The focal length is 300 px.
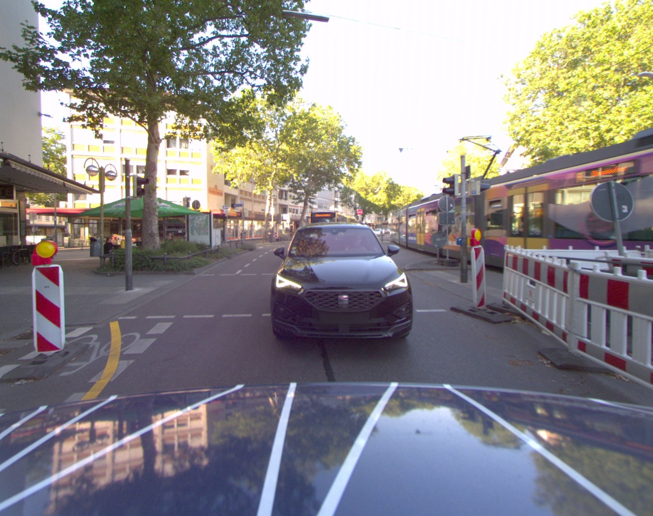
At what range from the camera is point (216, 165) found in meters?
32.6

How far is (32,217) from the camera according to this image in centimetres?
2122

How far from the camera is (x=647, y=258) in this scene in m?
5.95

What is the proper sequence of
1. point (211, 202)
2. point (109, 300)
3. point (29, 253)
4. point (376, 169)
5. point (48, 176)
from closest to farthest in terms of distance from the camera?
point (109, 300), point (48, 176), point (29, 253), point (211, 202), point (376, 169)

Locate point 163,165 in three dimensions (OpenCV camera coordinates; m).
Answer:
(-16.83, -9.52, 28.38)

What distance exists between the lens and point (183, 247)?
1157 cm

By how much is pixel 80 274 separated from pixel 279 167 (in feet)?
70.8

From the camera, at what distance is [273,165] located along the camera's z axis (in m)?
30.6

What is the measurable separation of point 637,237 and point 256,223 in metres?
42.6

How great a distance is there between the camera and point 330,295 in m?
3.51

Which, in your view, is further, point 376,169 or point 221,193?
point 376,169

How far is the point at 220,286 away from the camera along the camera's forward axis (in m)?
8.58

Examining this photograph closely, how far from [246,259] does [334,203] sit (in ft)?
217

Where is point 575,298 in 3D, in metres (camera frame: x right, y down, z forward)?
(2.54, 0.40, 3.47)

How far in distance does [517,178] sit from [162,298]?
10766mm

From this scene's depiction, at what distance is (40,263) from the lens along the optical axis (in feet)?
44.2

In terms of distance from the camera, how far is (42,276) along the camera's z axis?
9686 millimetres

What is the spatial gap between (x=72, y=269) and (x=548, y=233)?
1643 centimetres

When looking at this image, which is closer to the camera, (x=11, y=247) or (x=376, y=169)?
(x=11, y=247)

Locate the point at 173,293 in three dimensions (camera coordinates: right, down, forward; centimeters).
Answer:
(-404, 94, 752)

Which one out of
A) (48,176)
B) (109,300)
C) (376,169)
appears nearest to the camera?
(109,300)

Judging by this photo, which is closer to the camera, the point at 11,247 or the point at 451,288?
the point at 451,288

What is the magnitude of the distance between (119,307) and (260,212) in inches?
1646
